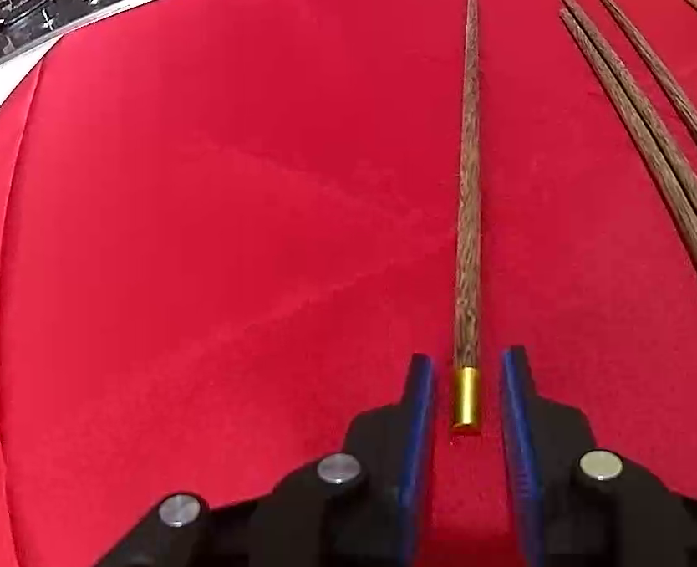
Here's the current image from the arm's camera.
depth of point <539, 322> Around 5.3 in.
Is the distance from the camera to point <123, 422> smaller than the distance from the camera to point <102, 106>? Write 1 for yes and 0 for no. 1
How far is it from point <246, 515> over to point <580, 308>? About 4.1 in.
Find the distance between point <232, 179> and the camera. Its depth is about 8.2 in.
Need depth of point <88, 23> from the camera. Its depth is about 17.5 in.
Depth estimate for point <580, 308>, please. 5.3 in.
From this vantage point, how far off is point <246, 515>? Its depth is about 3.2 in.
